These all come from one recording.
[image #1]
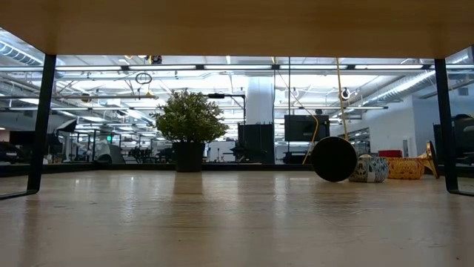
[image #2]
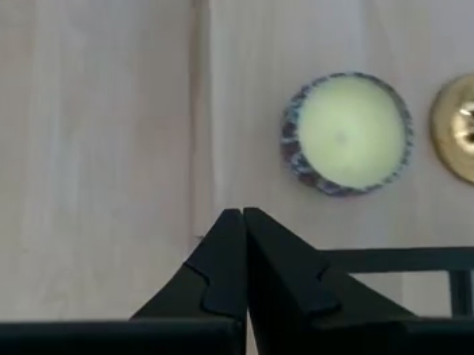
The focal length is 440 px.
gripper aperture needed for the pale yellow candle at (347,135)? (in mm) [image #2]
Around 63 mm, I'd say.
